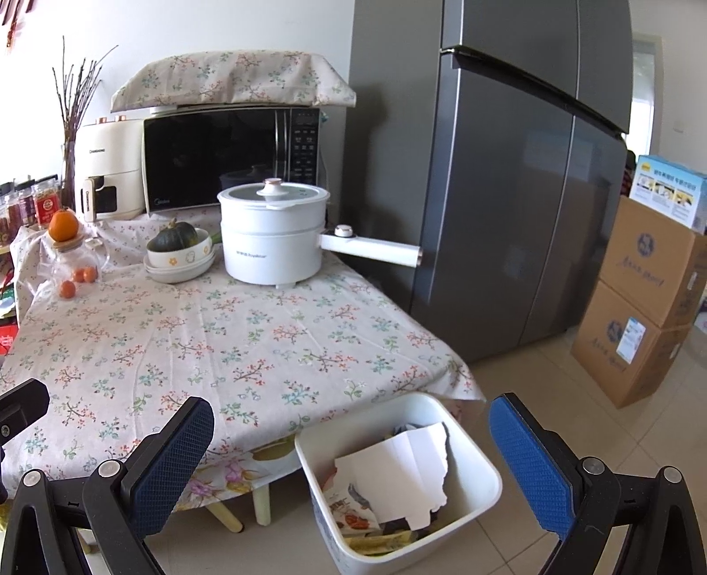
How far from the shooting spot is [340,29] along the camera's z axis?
85.5cm

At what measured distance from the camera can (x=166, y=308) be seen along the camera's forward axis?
537 millimetres

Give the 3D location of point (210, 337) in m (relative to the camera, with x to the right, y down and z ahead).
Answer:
(-0.233, 0.064, 0.480)

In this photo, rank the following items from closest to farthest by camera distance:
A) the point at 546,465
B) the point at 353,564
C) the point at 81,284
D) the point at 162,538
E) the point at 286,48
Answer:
the point at 546,465
the point at 353,564
the point at 162,538
the point at 81,284
the point at 286,48

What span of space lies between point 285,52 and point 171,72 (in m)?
0.280

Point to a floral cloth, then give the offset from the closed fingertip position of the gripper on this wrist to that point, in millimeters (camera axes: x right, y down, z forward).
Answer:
(212, 336), offset (-231, 27, 354)

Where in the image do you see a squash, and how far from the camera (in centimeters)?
(174,237), 60.4 centimeters

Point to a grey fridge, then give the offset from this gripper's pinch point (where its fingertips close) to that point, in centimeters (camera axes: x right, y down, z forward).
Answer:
(508, 177), offset (36.1, -31.7, 52.0)

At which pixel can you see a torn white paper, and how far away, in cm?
(398,473), 41.4 cm

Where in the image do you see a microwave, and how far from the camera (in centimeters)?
[230,155], 69.9 centimeters

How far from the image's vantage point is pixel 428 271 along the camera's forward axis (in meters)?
0.707

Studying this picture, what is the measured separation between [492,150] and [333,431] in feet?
2.065

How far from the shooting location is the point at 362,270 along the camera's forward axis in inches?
40.81

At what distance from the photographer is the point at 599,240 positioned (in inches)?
38.18

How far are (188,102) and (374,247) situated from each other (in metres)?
0.554

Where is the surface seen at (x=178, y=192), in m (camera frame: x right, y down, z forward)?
(-0.440, -0.264, 0.686)

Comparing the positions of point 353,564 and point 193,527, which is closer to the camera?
point 353,564

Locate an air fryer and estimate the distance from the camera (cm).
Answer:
[111, 168], 63.5 cm

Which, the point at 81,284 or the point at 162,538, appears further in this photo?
the point at 81,284

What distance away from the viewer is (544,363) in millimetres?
979

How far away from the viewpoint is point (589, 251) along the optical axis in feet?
3.156

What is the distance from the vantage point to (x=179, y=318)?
51.8cm

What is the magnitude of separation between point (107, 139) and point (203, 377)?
2.398ft
